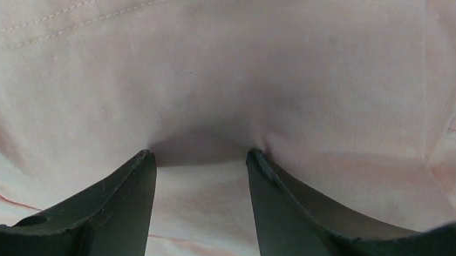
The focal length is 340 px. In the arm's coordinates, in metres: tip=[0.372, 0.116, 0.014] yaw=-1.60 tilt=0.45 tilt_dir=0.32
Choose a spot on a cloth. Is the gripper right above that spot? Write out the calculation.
Cloth: at (93, 33)
Spot straight below the gripper: (203, 151)
Offset right in the image ≈ -0.043 m
Offset up in the image ≈ 0.052 m
Image right, in the arm's axes = (cos(yaw), sin(yaw)) = (cos(-1.60), sin(-1.60)) = (-0.029, -1.000)
Image up, in the arm's axes = (-sin(yaw), cos(yaw)) = (1.000, -0.029)
Move = offset right × image right + offset up × image up = -0.043 × (-0.029, -1.000) + 0.052 × (1.000, -0.029) = (0.053, 0.041) m
New position = tip + move = (0.372, 0.116) + (0.053, 0.041) = (0.425, 0.157) m
Distance to move = √(0.053² + 0.041²) = 0.067 m
Lined up (within 0.02 m)? 0.067 ≥ 0.02, so no
